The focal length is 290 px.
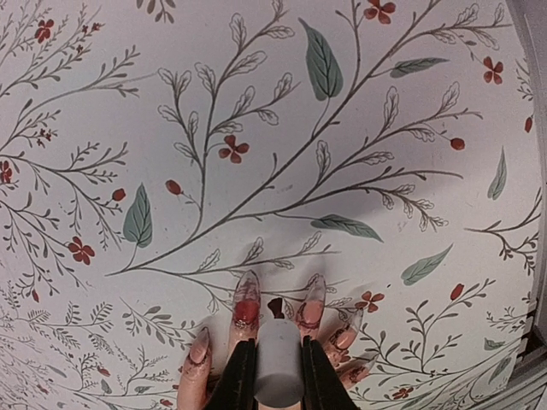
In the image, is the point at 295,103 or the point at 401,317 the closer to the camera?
the point at 295,103

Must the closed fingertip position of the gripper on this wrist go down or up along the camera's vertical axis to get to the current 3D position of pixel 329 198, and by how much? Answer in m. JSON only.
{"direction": "up", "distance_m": 0.054}

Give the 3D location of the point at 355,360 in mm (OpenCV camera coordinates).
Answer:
(50, 97, 157)

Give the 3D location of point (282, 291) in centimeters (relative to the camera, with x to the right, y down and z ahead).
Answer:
(0.4, 4.4, 14.2)

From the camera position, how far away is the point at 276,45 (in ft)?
0.347

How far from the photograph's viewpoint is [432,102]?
0.109 meters

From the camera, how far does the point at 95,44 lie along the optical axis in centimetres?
10.6

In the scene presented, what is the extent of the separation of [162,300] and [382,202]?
0.125 meters

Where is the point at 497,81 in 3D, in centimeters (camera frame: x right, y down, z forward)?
(10.6, -5.8, 10.3)

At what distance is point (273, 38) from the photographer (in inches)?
4.13

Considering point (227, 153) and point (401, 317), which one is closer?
point (227, 153)

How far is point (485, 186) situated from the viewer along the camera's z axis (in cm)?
11.9

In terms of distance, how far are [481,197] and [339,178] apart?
7.7 centimetres

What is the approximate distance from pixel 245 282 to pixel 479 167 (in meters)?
0.125

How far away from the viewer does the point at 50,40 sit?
104 millimetres

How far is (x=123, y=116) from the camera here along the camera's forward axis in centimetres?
11.7

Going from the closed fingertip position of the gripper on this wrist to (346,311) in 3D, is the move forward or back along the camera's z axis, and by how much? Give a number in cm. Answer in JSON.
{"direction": "forward", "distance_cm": 5.1}

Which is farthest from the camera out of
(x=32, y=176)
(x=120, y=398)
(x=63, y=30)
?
(x=120, y=398)

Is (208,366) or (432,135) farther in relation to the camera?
(208,366)

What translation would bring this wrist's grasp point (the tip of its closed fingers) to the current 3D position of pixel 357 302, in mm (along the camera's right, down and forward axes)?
(42, 0, 49)

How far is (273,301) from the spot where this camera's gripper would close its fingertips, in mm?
50

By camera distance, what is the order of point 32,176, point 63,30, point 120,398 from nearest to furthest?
point 63,30 → point 32,176 → point 120,398

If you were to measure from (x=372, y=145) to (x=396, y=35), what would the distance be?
0.163ft

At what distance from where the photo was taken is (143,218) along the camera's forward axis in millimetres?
132

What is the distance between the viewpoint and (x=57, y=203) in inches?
5.22
